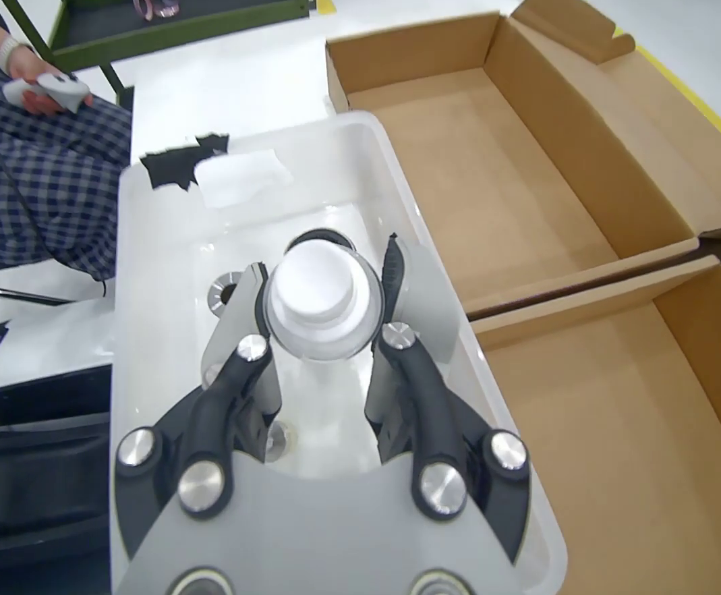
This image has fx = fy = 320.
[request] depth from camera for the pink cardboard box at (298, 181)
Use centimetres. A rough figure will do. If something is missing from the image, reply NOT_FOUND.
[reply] NOT_FOUND
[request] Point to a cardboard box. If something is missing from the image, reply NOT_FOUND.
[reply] (497, 152)
